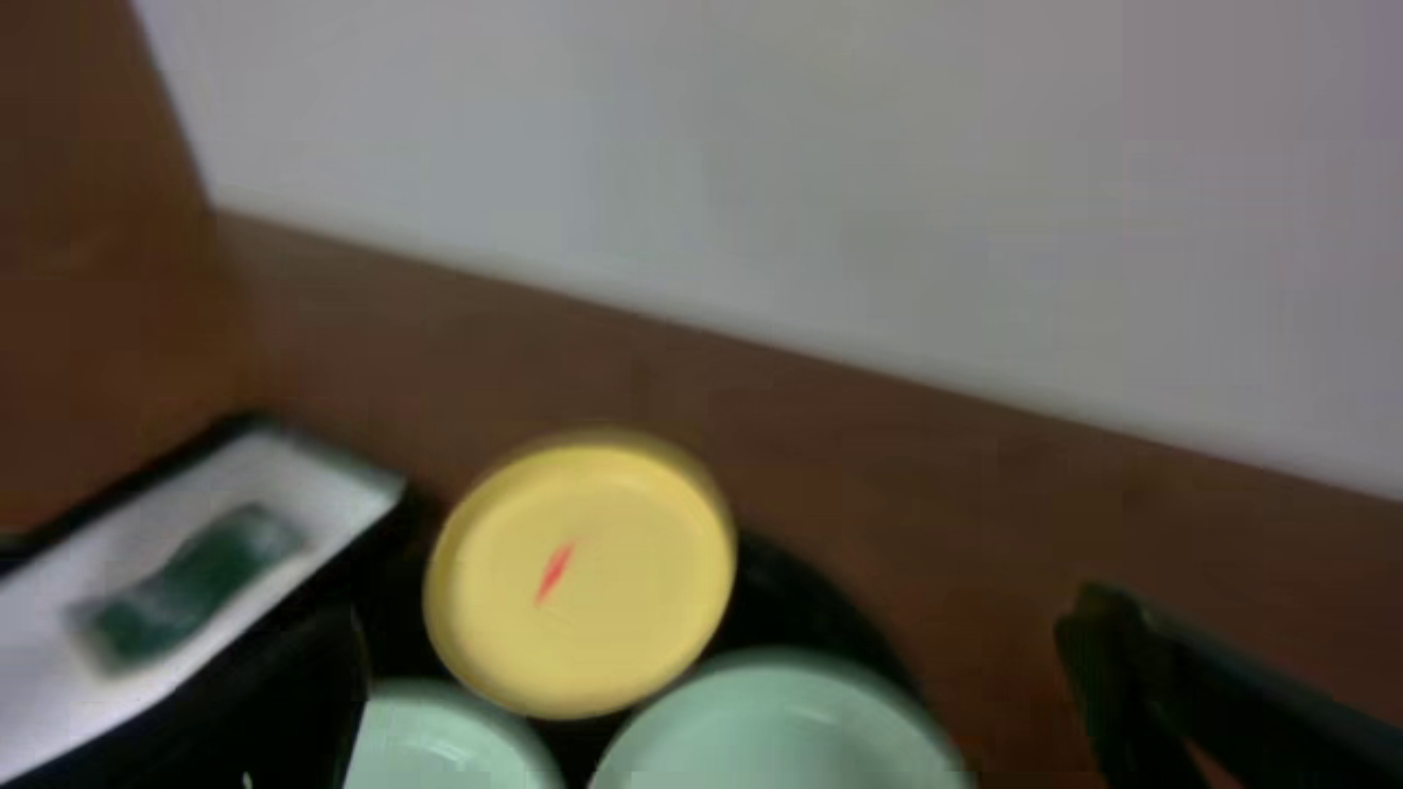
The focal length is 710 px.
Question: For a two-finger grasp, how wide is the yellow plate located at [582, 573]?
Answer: 19.5 centimetres

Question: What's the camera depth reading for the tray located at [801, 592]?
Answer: 45.2 centimetres

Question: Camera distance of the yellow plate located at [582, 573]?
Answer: 44.7 centimetres

